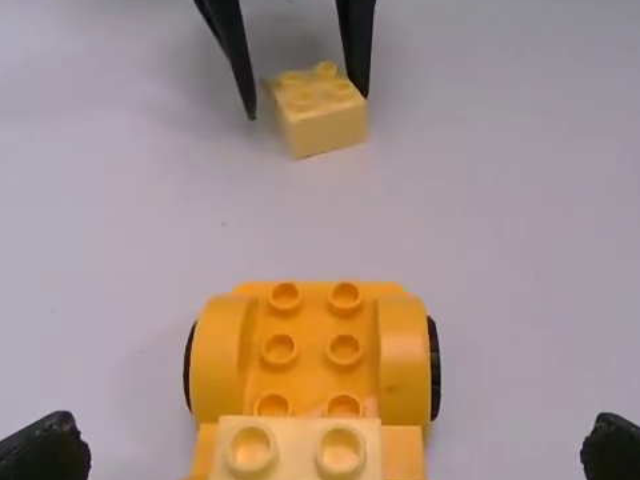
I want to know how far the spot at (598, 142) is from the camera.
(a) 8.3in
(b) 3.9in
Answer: a
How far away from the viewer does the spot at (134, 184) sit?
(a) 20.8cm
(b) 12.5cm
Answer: a
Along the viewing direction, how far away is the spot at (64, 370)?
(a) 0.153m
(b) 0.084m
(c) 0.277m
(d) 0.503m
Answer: a
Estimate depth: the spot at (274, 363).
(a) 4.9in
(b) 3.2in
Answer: a
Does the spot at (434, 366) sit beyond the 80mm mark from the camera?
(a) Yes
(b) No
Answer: a
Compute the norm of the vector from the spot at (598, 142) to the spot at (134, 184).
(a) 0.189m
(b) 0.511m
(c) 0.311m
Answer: a
